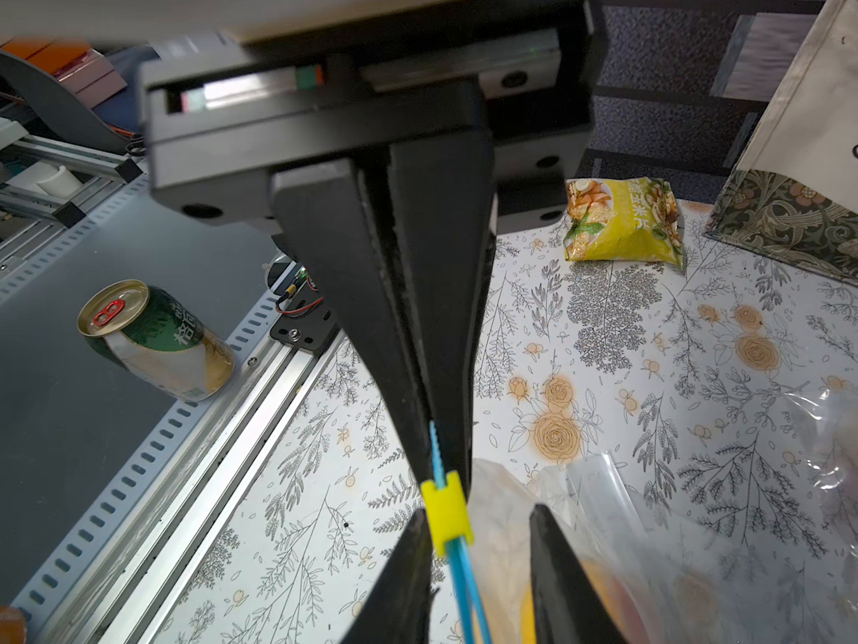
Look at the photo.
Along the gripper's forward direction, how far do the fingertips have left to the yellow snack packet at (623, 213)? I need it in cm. 36.2
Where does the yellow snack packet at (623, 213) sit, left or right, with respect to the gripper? right
